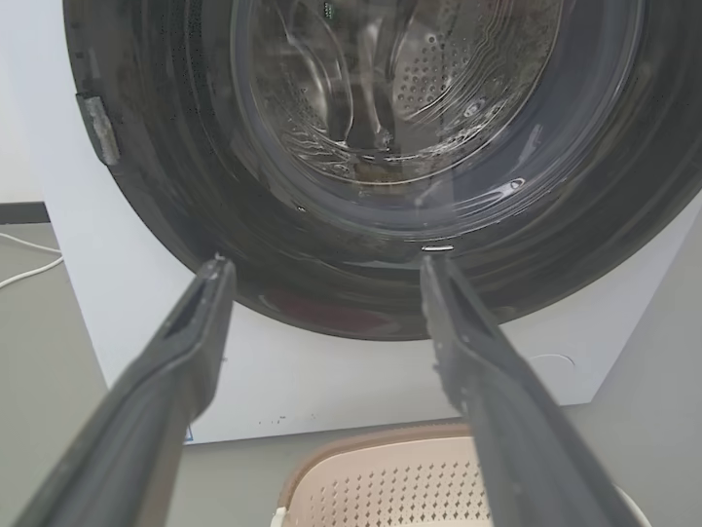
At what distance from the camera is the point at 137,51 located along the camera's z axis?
28.8 centimetres

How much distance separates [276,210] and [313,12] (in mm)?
157

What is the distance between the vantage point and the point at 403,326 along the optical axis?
1.483 ft

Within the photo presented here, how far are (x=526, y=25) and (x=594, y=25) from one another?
5.2 cm

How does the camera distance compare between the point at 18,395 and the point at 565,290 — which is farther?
the point at 18,395

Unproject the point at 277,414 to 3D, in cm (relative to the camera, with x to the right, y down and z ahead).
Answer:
(-8.8, 18.0, 57.6)

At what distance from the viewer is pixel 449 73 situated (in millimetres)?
412

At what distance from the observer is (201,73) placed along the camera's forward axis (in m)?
0.316

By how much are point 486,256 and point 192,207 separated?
26.1 centimetres

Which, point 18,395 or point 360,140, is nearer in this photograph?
point 360,140

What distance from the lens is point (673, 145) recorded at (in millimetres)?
381

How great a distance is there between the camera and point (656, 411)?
691 millimetres

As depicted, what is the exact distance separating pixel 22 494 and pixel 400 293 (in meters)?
0.518

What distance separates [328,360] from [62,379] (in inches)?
17.42

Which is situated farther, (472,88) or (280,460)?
(280,460)

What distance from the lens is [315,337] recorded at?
50.2 centimetres

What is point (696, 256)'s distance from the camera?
0.993m

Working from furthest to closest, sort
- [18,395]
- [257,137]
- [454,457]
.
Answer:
[18,395] > [454,457] > [257,137]

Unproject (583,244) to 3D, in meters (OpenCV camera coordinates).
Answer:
(0.210, -0.017, 0.433)

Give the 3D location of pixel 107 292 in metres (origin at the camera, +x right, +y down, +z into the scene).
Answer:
(-0.220, 0.026, 0.426)

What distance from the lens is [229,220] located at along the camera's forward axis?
1.221 ft

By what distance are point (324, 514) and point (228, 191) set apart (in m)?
0.348

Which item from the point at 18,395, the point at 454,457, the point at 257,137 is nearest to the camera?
the point at 257,137
